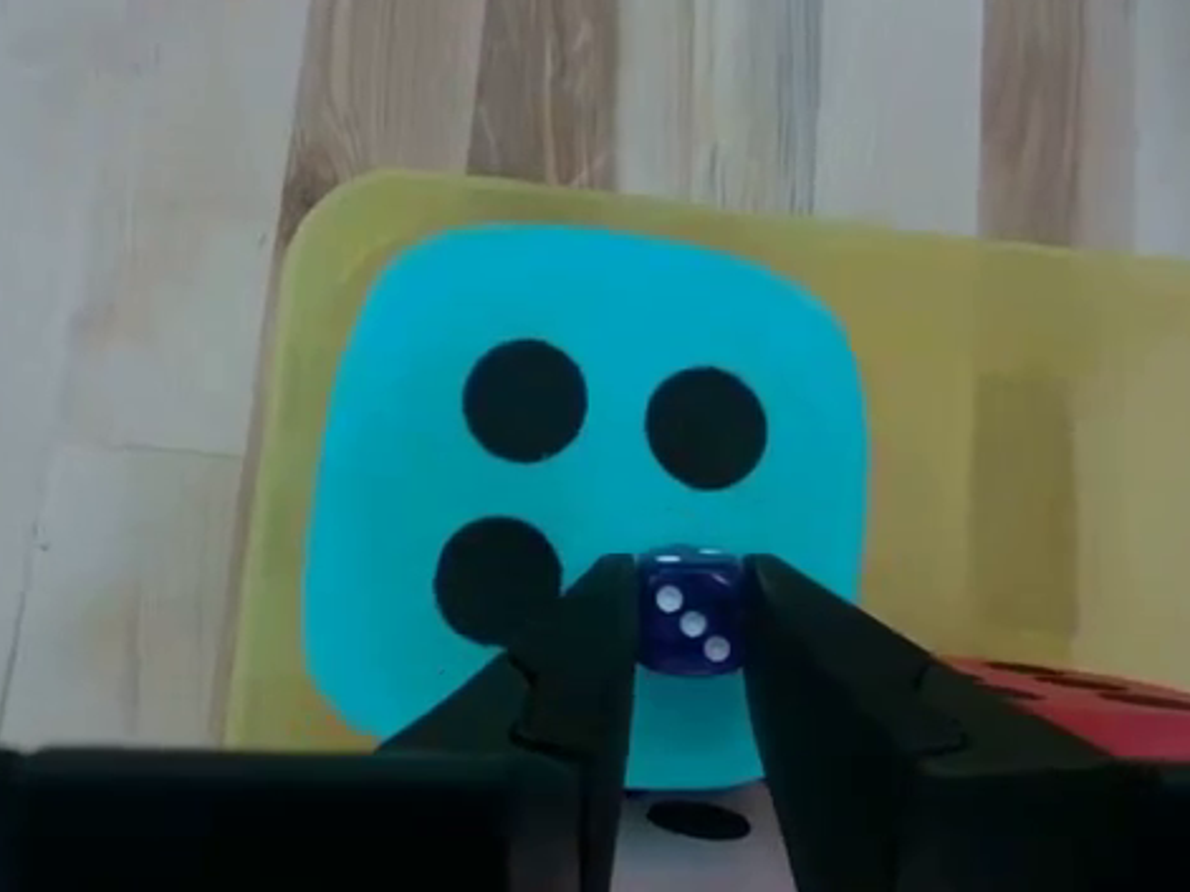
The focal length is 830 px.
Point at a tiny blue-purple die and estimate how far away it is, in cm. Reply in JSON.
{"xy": [691, 577], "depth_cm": 10.6}
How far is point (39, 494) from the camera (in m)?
0.186
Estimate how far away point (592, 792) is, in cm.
6.5
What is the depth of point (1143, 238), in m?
0.215
